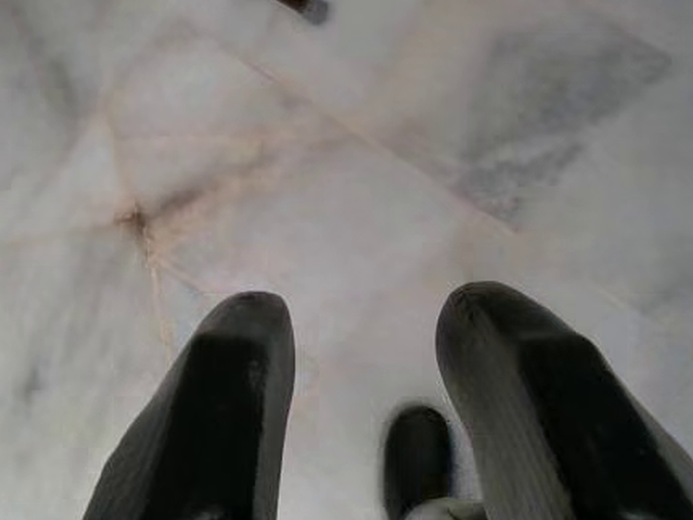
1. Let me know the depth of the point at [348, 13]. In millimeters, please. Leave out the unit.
750
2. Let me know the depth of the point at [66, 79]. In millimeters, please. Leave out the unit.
787
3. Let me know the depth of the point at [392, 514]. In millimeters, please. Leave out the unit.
627
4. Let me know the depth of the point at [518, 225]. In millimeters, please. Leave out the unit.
678
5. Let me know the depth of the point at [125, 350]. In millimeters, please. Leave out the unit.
697
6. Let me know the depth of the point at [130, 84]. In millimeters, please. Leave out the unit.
765
